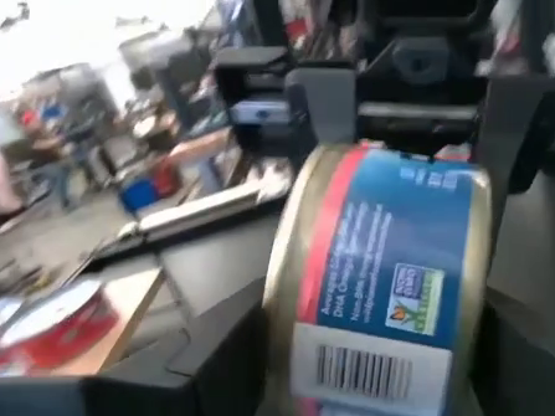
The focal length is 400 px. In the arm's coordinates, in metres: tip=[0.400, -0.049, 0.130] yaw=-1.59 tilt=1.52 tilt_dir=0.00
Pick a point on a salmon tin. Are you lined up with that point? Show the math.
Salmon tin: pixel (378, 286)
Where the gripper would land if it went straight down: (367, 297)
Gap right in the picture ≈ 0.005 m
Gap up in the picture ≈ -0.022 m (measured parallel to the ground, though from here the point appears above the landing spot)
Picture right, in the arm's axes = (cos(yaw), sin(yaw)) = (cos(-1.59), sin(-1.59)) = (-0.019, -1.000)
Picture up, in the arm's axes = (-sin(yaw), cos(yaw)) = (1.000, -0.019)
Move = gap right × picture right + gap up × picture up = 0.005 × (-0.019, -1.000) + (-0.022) × (1.000, -0.019) = (-0.022, -0.005) m
New position = tip + move = (0.400, -0.049) + (-0.022, -0.005) = (0.378, -0.054) m
Distance to move = √((-0.022)² + (-0.005)²) = 0.023 m
Lined up (within 0.02 m)? 0.023 ≥ 0.02, so no
